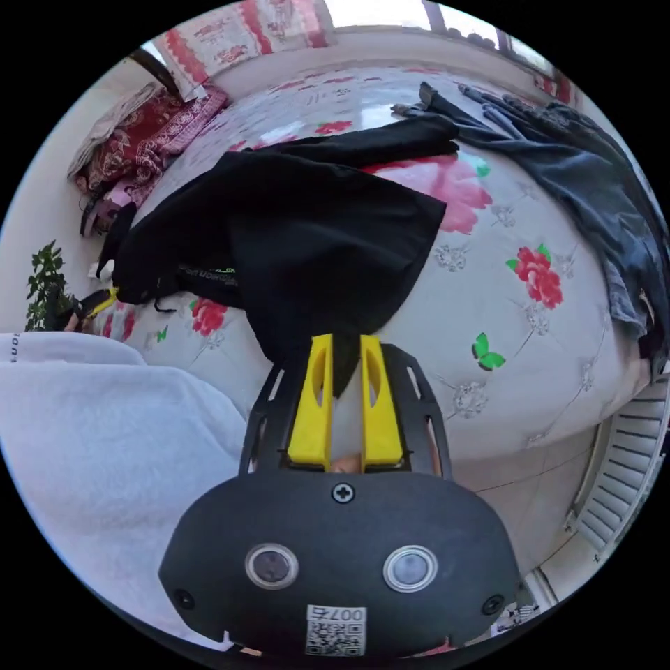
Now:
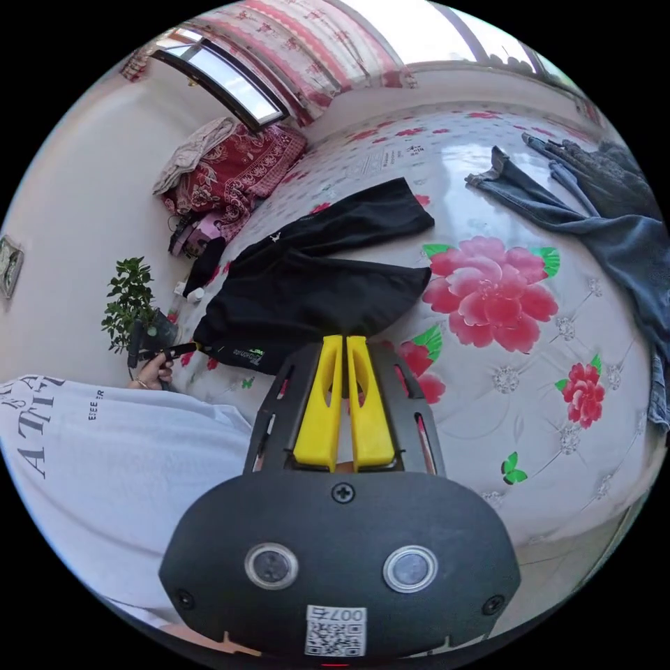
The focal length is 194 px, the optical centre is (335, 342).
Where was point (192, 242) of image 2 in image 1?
[102, 216]
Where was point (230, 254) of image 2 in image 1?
[141, 216]
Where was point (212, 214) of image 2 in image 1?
[123, 181]
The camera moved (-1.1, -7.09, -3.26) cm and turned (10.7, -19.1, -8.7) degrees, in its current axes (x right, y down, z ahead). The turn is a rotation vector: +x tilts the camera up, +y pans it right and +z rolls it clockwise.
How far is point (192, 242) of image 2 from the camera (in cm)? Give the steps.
Match in image 1: (102, 216)
Lens distortion: too large to triangulate
Depth by eye ≈ 80.8 cm
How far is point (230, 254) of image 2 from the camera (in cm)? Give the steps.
Match in image 1: (141, 216)
Lens distortion: too large to triangulate
Depth by eye ≈ 72.0 cm
